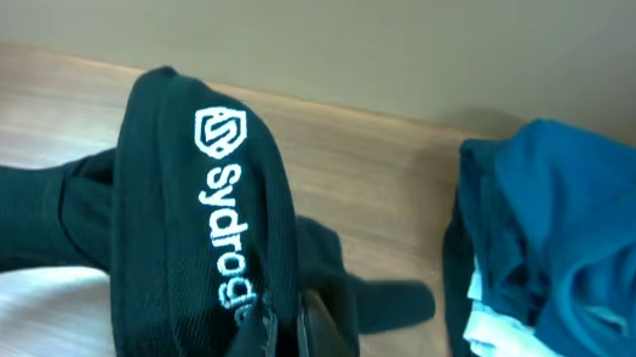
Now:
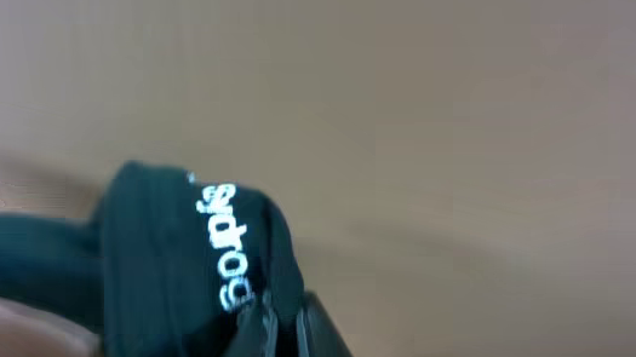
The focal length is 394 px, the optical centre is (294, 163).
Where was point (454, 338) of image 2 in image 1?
[499, 69]
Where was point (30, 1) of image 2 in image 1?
out of view
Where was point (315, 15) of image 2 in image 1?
out of view
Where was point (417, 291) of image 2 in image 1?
[474, 26]
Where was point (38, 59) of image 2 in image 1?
out of view
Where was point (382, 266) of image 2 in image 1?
[447, 6]
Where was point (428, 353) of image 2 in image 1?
[475, 90]
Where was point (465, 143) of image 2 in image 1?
out of view
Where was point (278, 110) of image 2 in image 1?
out of view
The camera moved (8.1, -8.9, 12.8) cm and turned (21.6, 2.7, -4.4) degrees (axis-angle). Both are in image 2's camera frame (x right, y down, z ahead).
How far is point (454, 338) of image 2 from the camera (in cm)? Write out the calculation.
In image 1: (499, 69)
Lens distortion: small
Without the rotation = (499, 69) rotated by (-21.6, -2.7, 4.4) degrees = (475, 235)
Disparity in y = 235 − 338 = -103 px
Pixels from centre = 235 − 163 = 72 px
Depth = (focal length × move down − pixels from centre × move ahead) / disparity = (394 × (-8.9) − 72 × 12.8) / (-103) = (-3506.6 − 921.6) / (-103) = -4428.2 / (-103) = 43.0 cm
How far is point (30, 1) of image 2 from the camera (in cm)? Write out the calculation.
In image 1: out of view, so can't triangulate
Estimated depth ≈ 29.9 cm
